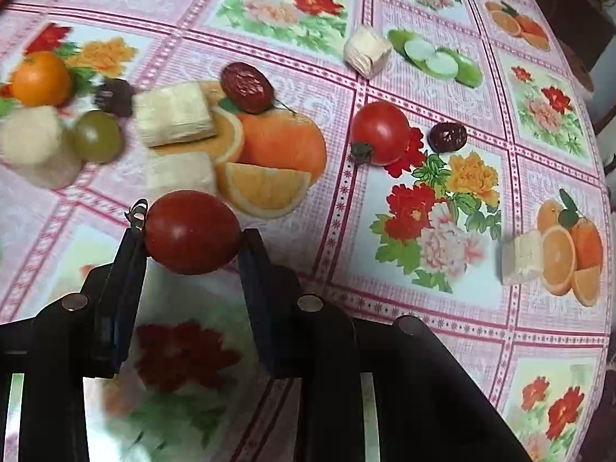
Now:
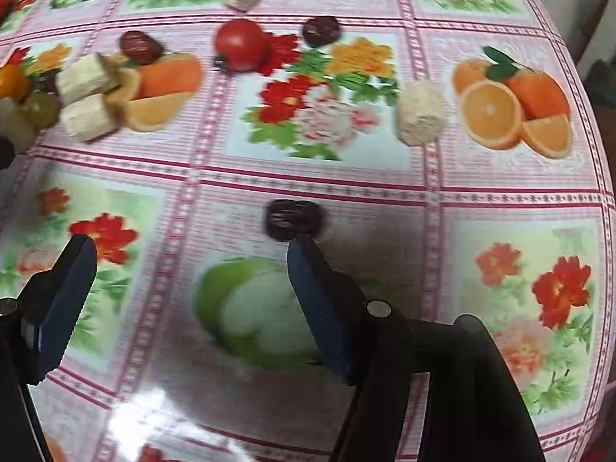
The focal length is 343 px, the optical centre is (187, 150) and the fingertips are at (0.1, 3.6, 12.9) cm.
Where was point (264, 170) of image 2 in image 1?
[388, 296]
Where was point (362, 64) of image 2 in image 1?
[475, 185]
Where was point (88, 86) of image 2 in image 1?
[182, 130]
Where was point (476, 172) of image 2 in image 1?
[539, 315]
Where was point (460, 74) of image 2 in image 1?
[542, 214]
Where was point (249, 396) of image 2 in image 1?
out of view
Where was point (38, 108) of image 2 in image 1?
[95, 136]
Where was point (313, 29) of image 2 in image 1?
[448, 136]
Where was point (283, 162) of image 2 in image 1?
[406, 289]
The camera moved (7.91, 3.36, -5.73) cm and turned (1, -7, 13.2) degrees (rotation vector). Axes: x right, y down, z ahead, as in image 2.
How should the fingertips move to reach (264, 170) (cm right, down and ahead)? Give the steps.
In image 1: (388, 296)
Lens distortion: too large to triangulate
Depth ≈ 16.7 cm
Right of the camera = (x − centre x) × depth / focal length = (264 − 187) × 16.7 / 343 = 3.7 cm
Down from the camera = (y − centre y) × depth / focal length = (170 − 150) × 16.7 / 343 = 1.0 cm
Offset = (right, down, depth) − fingertips = (3.7, 1.0, 16.7) − (0.1, 3.6, 12.9) = (3.6, -2.6, 3.8) cm
Would the fingertips close on that exact spot? no
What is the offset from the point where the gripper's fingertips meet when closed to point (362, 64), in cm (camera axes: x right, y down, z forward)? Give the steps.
In image 1: (475, 185)
Lens distortion: too large to triangulate
Depth ≈ 18.1 cm
Right of the camera ≈ 10.4 cm
Down from the camera ≈ -5.1 cm
Offset = (right, down, depth) − fingertips = (10.4, -5.1, 18.1) − (0.1, 3.6, 12.9) = (10.3, -8.7, 5.2) cm
Would the fingertips close on that exact spot? no
